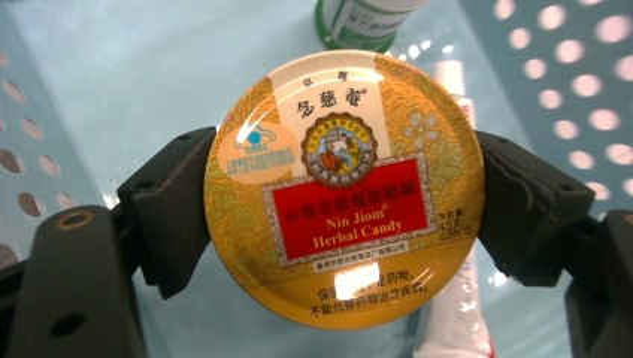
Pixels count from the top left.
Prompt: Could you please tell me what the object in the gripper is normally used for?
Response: It is a tin normally used for holding and storing herbal candies.

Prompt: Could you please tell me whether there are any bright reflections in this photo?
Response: Yes, there are bright reflections of light on the shiny lid of the round tin.

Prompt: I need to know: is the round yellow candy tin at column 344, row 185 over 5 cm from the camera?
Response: Yes.

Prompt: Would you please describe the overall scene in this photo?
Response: A dark two-fingered gripper is holding a round, gold-coloured tin of Nin Jiom Herbal Candy above a light blue basket with holes in its sides. Behind the tin, a white and green container and a white tube with a cap are partly visible in the basket.

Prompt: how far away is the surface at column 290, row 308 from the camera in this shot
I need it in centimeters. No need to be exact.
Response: 8 cm.

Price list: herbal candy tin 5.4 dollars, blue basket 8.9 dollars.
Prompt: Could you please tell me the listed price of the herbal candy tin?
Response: 5.4 dollars

